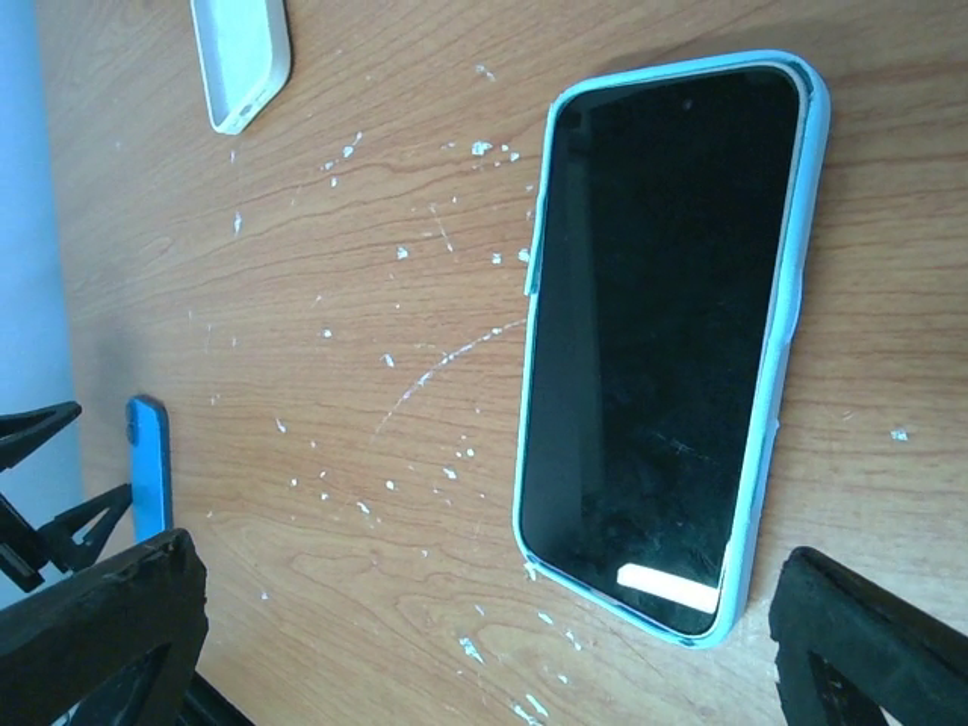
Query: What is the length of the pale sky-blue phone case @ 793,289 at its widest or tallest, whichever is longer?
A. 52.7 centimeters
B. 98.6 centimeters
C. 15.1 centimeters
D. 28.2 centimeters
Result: C.
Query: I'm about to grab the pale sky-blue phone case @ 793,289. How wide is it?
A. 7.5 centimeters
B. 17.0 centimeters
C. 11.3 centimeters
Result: A.
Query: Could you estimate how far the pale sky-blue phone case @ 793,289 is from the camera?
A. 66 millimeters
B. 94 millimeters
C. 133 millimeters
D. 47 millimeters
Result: C.
